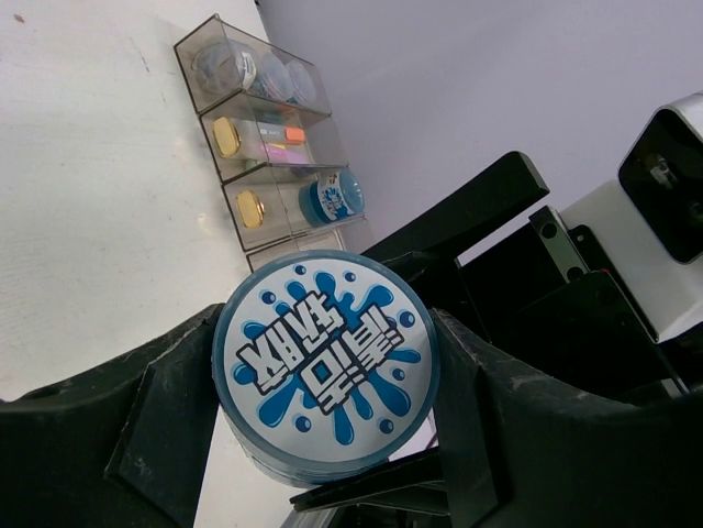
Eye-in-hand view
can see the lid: true
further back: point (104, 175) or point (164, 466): point (104, 175)
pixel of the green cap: can't see any green cap
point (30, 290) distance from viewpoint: 27.9 centimetres
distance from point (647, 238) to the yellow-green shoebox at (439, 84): no yellow-green shoebox visible
